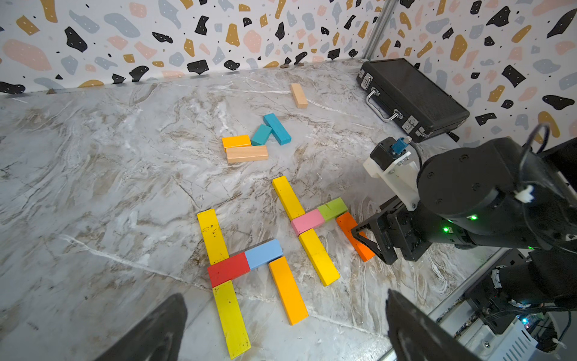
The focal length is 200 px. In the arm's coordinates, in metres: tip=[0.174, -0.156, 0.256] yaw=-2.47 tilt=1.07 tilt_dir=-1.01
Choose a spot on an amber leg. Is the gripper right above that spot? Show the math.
Amber leg: pixel (288, 291)
Spot straight below the gripper: (252, 322)
Gap right in the picture ≈ 0.051 m
Gap up in the picture ≈ 0.039 m
Picture right, in the arm's axes = (cos(yaw), sin(yaw)) = (cos(-2.47), sin(-2.47)) = (-0.783, -0.622)
Picture up, in the arm's axes = (-sin(yaw), cos(yaw)) = (0.622, -0.783)
Move = gap right × picture right + gap up × picture up = 0.051 × (-0.783, -0.622) + 0.039 × (0.622, -0.783) = (-0.016, -0.062) m
New position = tip + move = (0.174, -0.156) + (-0.016, -0.062) = (0.158, -0.218) m
Length of the move = √((-0.016)² + (-0.062)²) = 0.064 m
Lined up (within 0.02 m)? 0.064 ≥ 0.02, so no
